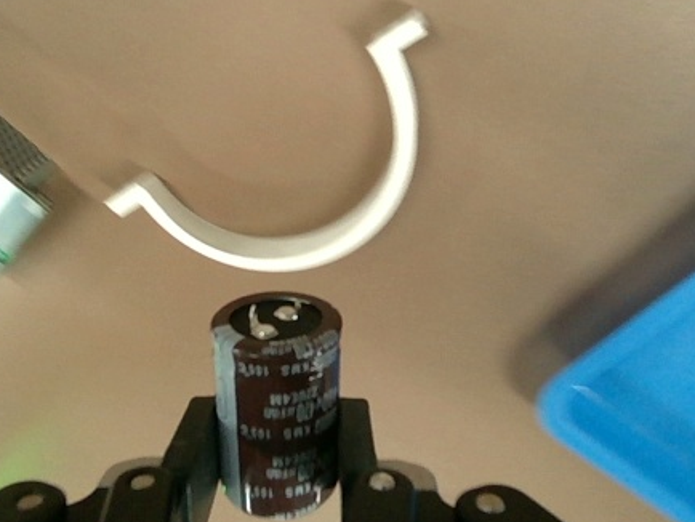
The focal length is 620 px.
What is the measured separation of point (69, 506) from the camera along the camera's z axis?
11.6 cm

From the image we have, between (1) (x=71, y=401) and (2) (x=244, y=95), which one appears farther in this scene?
(1) (x=71, y=401)

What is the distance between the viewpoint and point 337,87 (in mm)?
322

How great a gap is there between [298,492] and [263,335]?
1.56 inches

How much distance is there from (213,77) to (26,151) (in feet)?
0.404

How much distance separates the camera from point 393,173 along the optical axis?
32.0 cm

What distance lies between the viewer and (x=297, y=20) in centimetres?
30.5

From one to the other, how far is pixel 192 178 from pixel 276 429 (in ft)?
0.819

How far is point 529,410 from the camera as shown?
0.428 meters

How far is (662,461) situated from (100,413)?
397mm

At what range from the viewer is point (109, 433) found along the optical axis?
48.1 centimetres

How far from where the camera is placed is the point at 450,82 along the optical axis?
12.43 inches

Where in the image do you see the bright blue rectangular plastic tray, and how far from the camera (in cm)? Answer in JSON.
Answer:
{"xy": [694, 423], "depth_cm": 41.6}

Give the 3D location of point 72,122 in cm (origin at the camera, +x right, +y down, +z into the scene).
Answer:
(-15.9, -8.0, 34.6)

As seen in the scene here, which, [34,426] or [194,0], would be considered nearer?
[194,0]

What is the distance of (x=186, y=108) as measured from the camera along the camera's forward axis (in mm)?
335

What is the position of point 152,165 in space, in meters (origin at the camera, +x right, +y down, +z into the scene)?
(-0.114, -0.056, 0.356)
